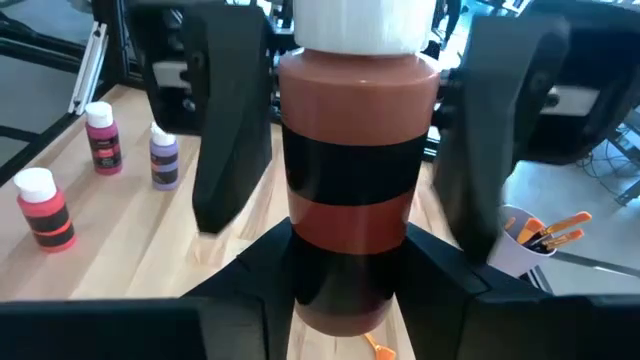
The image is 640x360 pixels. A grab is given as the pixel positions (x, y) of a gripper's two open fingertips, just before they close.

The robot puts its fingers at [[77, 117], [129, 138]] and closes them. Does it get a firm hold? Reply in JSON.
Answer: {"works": true}

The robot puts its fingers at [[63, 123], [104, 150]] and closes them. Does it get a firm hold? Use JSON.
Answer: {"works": false, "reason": "slips"}

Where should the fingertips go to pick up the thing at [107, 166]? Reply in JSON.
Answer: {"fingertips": [[75, 130], [126, 126]]}

